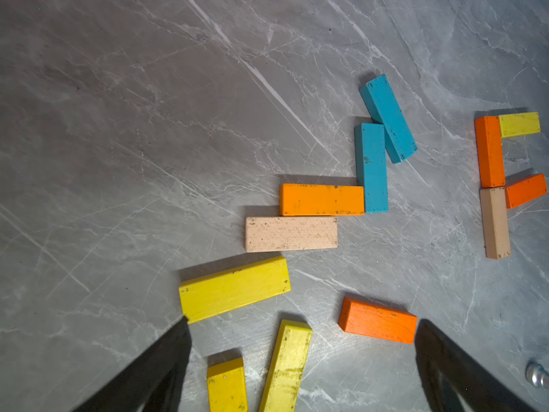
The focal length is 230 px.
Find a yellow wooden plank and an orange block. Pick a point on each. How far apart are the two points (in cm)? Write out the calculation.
Yellow wooden plank: at (226, 378), depth ≈ 18.9 cm
Orange block: at (368, 319), depth ≈ 23.5 cm
Gap in the image plane ≈ 13.0 cm
Depth gap = 23.5 - 18.9 = 4.6 cm
Distance = √(gap in the image plane² + depth gap²) = √(13.0² + 4.6²) = 13.8 cm
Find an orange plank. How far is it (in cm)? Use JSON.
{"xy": [523, 191], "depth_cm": 32.4}
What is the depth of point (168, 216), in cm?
19.2
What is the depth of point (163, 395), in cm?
7.7
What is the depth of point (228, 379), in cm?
18.9
